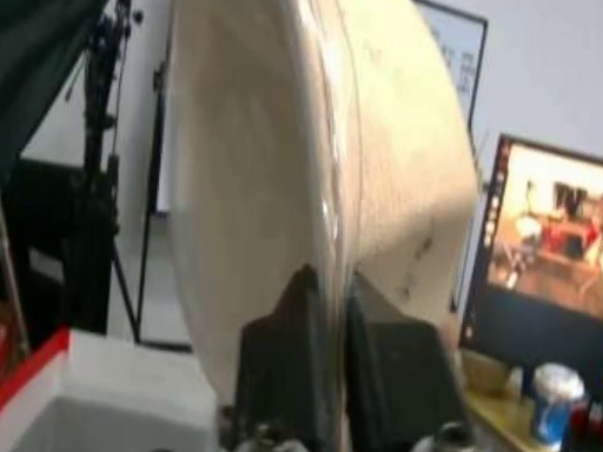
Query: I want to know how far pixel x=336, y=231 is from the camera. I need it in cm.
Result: 13.0 centimetres
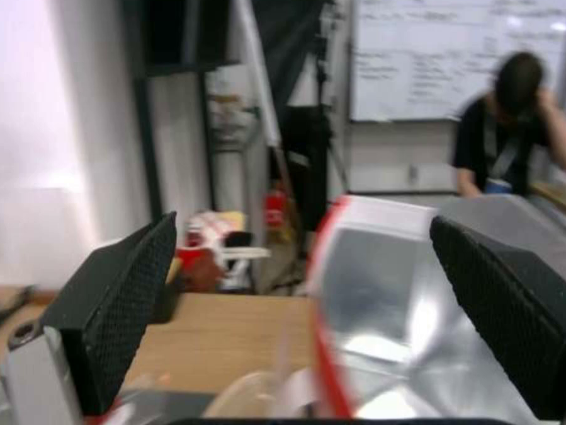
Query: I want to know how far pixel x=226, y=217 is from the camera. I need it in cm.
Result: 134.1 centimetres
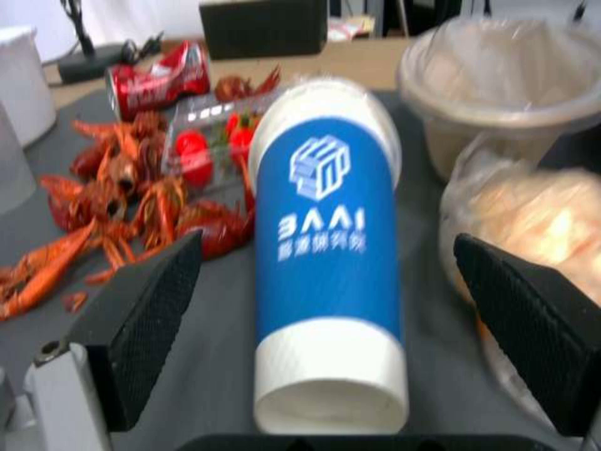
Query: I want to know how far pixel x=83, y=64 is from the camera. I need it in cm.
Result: 60.0 centimetres
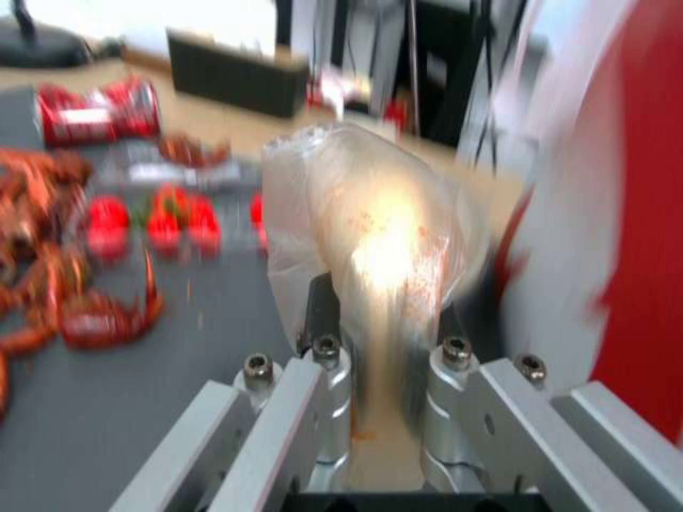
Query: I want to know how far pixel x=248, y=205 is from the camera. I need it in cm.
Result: 41.0 centimetres
